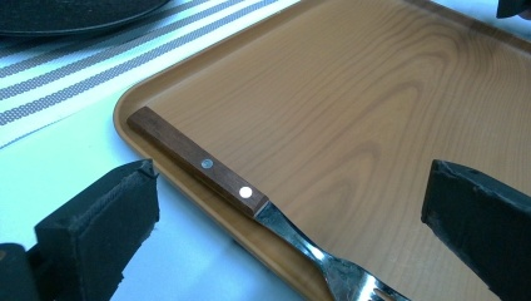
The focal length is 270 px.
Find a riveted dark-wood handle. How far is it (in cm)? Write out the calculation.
Location: (195, 161)
Endpoints: (189, 171), (204, 150)
Size in the image = sqrt((204 - 189)**2 + (171 - 150)**2) = 26 px
Real size ~ 1.5 cm
Distance from the camera = focal length * real size / size in the image = 270 * 1.5 / 26 = 15.6 cm
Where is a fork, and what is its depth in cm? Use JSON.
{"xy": [355, 285], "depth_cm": 12.9}
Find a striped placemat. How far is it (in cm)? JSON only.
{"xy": [61, 72], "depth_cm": 19.6}
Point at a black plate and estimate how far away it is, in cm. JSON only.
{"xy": [30, 16], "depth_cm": 21.7}
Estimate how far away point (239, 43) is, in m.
0.239
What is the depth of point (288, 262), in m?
0.135
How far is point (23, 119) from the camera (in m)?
0.167
